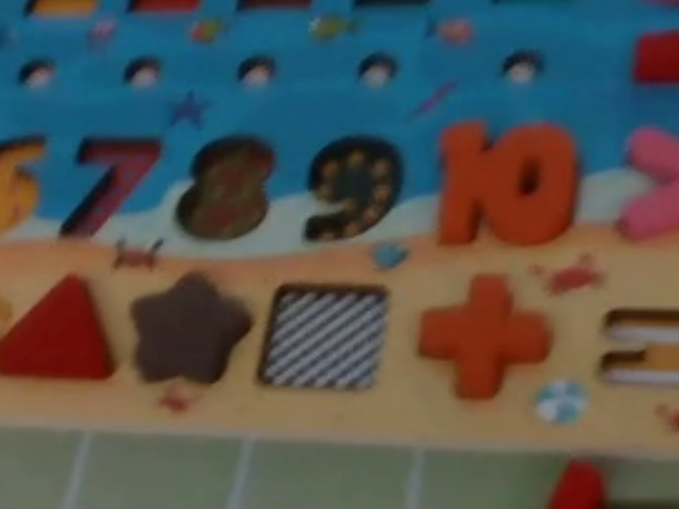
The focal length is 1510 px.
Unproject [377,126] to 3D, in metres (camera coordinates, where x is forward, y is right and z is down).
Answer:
(0.478, 0.012, -0.040)

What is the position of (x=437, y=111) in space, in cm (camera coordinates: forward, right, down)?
(47.6, 3.0, -4.4)

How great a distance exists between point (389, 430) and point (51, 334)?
10.9cm

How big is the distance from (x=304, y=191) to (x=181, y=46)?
0.083m

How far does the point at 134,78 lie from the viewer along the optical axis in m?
0.521

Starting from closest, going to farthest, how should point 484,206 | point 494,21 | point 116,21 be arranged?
point 484,206, point 494,21, point 116,21

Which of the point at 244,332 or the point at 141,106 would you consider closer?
the point at 244,332

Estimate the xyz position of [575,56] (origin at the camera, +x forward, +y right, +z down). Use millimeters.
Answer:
(478, 73, -61)

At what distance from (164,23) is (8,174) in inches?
2.96

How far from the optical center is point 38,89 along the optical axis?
0.524 meters

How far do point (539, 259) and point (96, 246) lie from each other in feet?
0.454

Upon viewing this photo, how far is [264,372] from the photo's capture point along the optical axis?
0.431 metres

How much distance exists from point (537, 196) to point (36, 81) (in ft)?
0.624

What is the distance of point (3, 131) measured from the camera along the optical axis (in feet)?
1.688

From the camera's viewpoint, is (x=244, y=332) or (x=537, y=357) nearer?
(x=537, y=357)

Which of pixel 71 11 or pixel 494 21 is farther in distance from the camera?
pixel 71 11

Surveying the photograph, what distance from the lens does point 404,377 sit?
0.419 m

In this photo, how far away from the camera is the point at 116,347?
0.449 meters

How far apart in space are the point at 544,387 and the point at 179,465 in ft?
0.343

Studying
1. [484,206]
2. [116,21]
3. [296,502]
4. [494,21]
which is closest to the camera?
[296,502]

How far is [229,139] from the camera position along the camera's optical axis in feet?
1.605

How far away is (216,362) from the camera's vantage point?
429 mm

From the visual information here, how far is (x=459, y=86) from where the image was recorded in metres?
0.481
